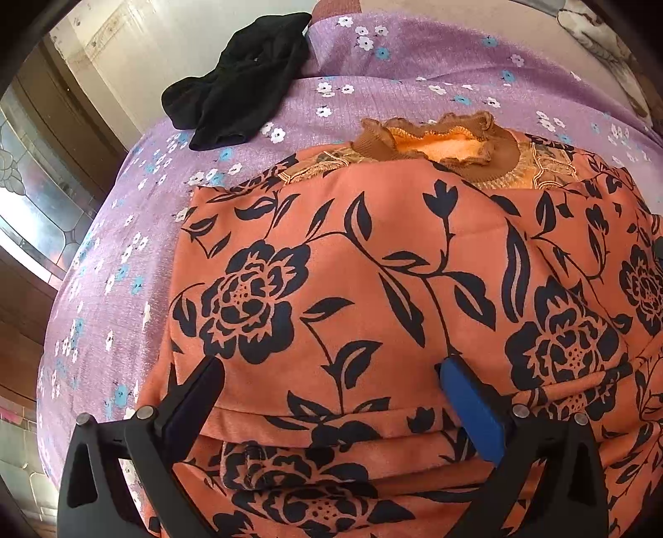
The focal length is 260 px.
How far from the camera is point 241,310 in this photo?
130 millimetres

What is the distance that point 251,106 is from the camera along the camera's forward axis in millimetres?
286

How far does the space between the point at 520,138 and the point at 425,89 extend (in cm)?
14.0

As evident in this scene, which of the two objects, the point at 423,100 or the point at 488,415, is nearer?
the point at 488,415

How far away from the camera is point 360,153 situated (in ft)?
0.60

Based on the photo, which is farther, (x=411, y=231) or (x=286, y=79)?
(x=286, y=79)

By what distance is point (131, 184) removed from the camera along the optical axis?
34.6cm

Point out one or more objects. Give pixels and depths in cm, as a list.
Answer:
- black garment [240, 79]: 26.7 cm
- orange floral garment [373, 290]: 11.7 cm

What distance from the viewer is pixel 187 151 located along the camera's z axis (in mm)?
316

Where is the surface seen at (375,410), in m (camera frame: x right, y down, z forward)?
(0.018, 0.052, 0.094)

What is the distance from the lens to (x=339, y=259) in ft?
0.41

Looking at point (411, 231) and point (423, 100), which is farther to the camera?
point (423, 100)

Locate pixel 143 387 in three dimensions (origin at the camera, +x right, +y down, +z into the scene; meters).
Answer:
(-0.116, 0.064, 0.117)

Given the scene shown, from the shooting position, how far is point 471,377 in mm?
83

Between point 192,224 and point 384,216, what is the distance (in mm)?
144

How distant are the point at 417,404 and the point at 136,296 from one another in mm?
249

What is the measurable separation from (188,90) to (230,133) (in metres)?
0.14

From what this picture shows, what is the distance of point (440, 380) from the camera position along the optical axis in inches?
3.86
